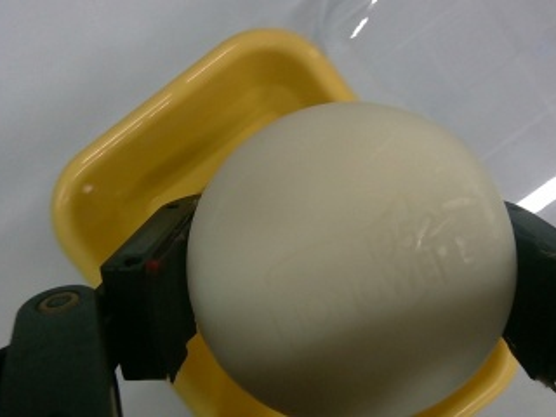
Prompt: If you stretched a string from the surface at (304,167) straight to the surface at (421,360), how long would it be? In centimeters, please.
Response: 4.3

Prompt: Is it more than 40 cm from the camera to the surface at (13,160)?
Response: no

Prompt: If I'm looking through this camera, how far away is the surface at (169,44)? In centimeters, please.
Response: 14.5

